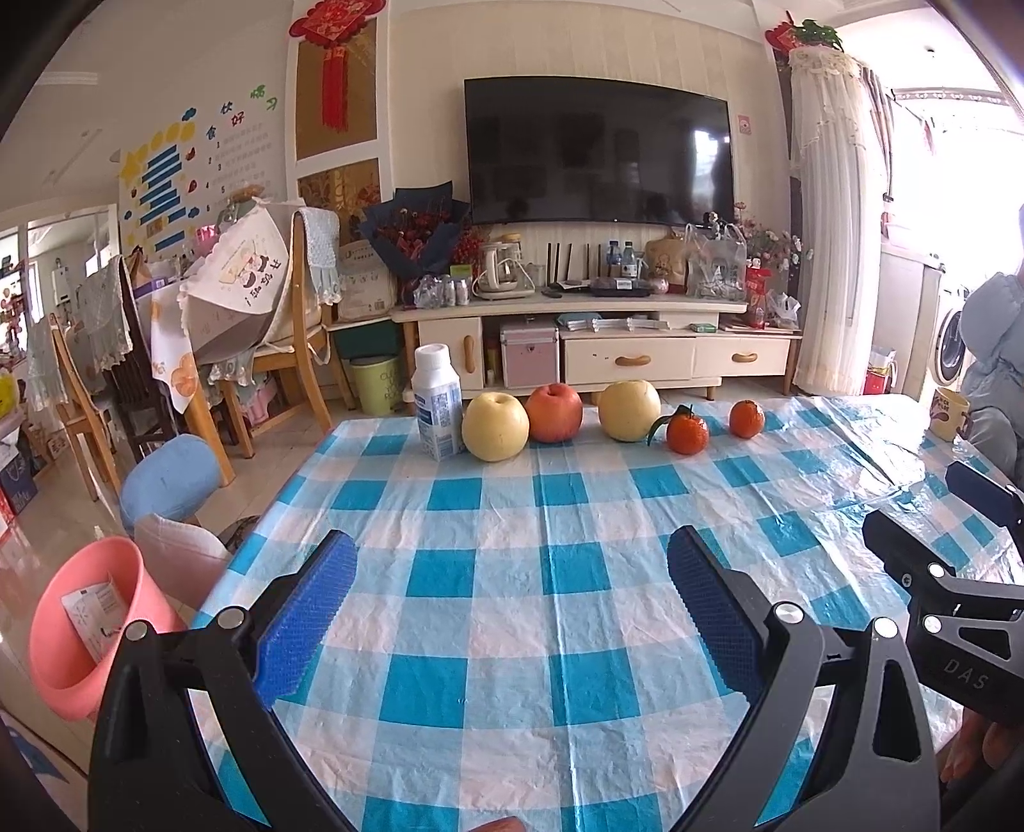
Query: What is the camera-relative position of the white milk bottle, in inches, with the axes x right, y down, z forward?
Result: (-3.5, -1.0, 17.8)
